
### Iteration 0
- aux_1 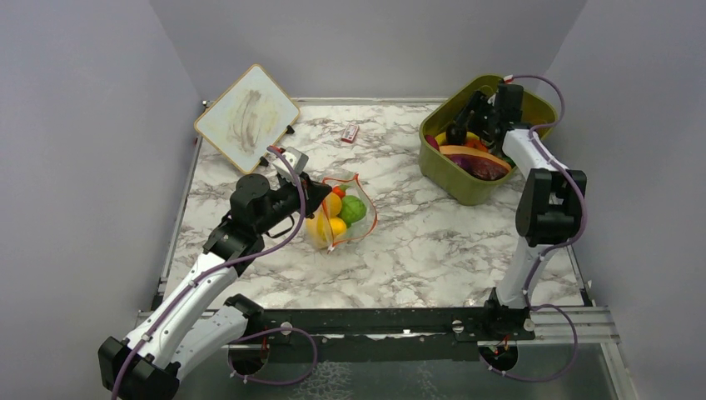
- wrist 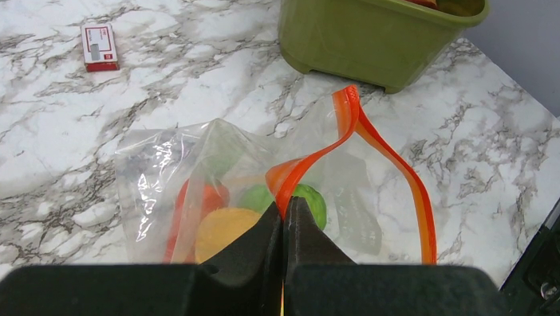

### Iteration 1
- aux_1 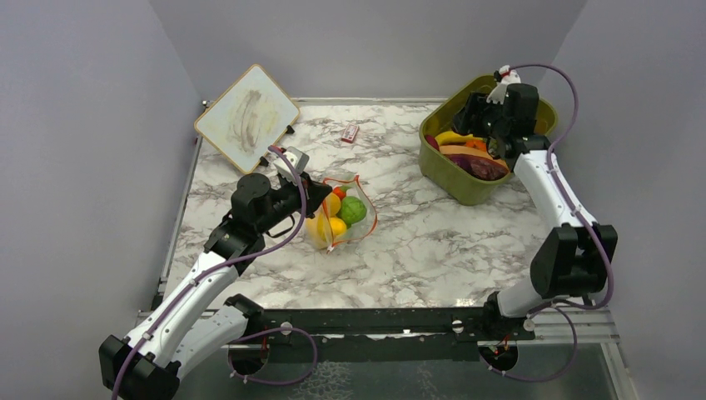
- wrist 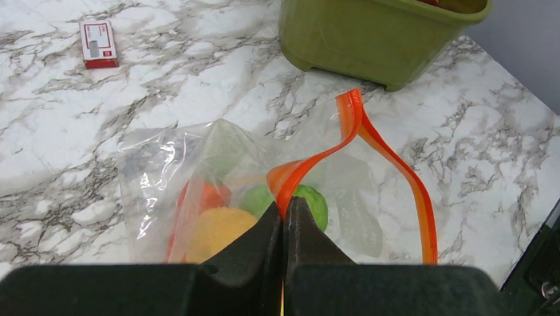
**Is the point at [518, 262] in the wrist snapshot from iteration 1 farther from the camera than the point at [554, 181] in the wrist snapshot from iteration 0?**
nope

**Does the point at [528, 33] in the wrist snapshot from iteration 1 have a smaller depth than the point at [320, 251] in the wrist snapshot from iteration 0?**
nope

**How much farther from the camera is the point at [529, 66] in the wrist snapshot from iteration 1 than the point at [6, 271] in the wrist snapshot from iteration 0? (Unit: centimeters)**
32 cm

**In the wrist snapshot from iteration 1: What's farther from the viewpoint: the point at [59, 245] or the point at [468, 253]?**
the point at [468, 253]

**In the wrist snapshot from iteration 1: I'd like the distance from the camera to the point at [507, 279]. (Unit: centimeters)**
approx. 43 cm

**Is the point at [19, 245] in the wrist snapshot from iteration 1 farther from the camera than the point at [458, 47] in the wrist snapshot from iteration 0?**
nope

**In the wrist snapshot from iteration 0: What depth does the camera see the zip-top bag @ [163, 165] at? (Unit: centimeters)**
approx. 41 cm

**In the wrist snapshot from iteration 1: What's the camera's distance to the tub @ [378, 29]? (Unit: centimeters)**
approx. 43 cm

